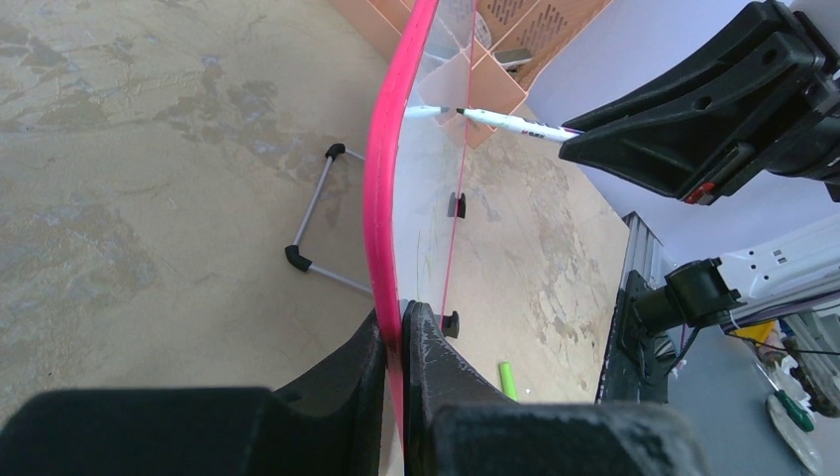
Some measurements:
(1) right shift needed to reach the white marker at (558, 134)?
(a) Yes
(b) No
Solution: a
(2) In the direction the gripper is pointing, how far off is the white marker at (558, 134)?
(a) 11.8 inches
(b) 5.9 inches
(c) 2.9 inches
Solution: b
